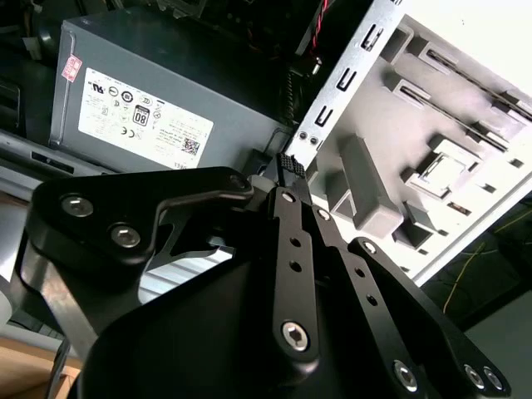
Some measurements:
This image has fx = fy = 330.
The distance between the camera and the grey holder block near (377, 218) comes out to 25.1 cm.
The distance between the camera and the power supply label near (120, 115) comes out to 20.1 cm.
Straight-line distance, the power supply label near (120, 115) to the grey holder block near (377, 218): 19.3 cm.
